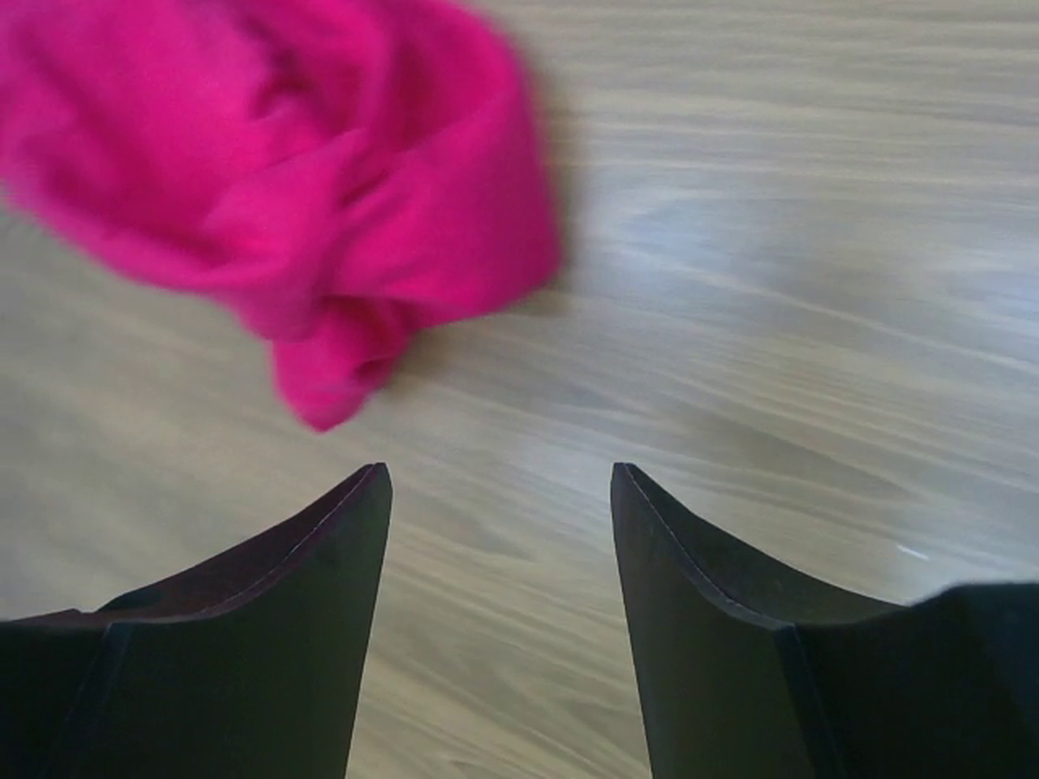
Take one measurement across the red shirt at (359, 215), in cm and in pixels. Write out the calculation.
Real span ~ 20.4 cm
Endpoints: (31, 215), (559, 215)
Span in the image = 559 - 31 = 528 px
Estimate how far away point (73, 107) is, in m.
0.236
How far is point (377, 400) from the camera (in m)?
0.317
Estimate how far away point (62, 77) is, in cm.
23.5
